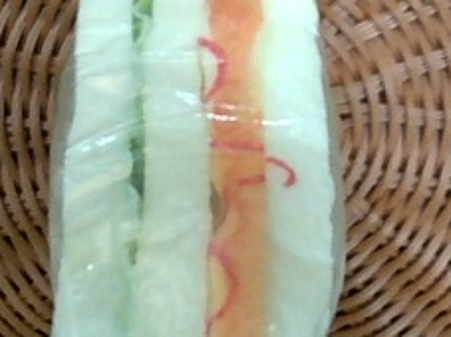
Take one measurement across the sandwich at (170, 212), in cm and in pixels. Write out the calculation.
True size ≈ 5.1 cm
Endpoints: (51, 210), (339, 217)
Size in pixels = √((339 − 51)² + (217 − 210)²) = 288 px
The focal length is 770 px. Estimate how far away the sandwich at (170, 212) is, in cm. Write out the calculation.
Depth = focal length × true size ÷ size in pixels = 770 × 5.1 ÷ 288 = 13.6 cm
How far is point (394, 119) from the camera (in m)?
0.22
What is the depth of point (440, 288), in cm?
22.3
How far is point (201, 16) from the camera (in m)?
0.15
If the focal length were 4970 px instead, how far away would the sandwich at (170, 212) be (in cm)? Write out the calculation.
Depth = focal length × true size ÷ size in pixels = 4970 × 5.1 ÷ 288 = 88.0 cm
